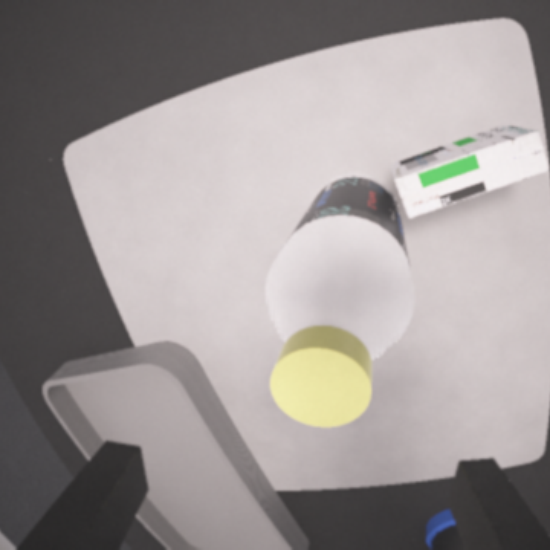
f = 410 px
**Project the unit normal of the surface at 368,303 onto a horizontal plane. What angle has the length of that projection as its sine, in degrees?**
64°.

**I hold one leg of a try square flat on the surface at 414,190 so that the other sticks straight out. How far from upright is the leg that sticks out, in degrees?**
0°.

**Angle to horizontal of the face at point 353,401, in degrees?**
0°.

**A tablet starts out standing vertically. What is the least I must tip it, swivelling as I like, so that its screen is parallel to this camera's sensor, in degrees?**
63°.

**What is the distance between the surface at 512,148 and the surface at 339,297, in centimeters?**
13.9 centimetres.

